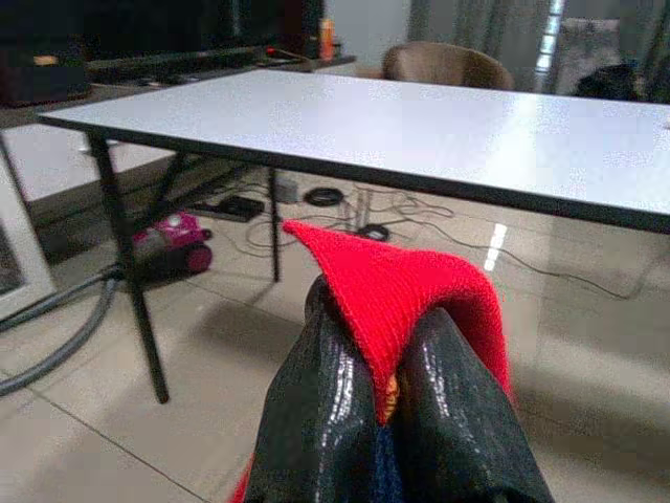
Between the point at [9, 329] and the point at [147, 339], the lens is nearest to the point at [147, 339].
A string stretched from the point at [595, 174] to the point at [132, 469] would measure 947 mm.
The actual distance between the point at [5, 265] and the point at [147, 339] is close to 575 mm.
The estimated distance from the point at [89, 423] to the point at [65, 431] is 46 mm.
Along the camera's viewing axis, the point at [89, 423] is 919 mm out.
